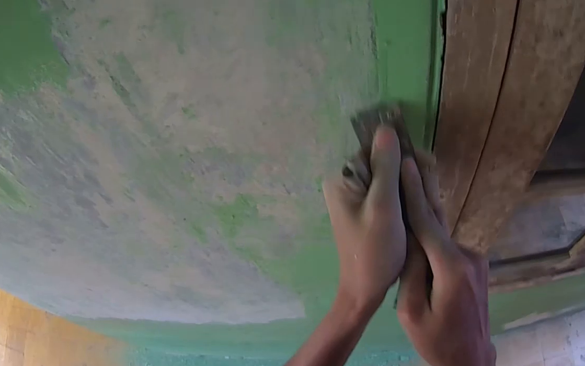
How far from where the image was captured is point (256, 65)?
0.644 feet

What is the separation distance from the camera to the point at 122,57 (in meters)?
0.18

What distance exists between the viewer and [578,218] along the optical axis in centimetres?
138.5

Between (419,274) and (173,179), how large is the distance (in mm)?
228

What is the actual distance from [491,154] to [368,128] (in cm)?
12.8

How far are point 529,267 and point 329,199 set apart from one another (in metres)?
0.56

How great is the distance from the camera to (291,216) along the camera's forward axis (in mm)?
341

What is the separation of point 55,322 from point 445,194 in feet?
8.08

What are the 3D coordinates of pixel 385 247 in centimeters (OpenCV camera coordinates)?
(6.2, 4.2, 20.4)

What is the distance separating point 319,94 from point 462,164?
5.89 inches

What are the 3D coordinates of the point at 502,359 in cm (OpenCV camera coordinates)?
(98.5, 80.1, 109.6)

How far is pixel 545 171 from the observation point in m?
0.32

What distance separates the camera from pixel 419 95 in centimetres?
20.9

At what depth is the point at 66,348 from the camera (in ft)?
5.02

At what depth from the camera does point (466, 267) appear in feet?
0.61

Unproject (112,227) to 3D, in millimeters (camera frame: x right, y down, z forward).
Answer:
(-231, 50, 362)

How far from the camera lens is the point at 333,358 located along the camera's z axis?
0.829 feet
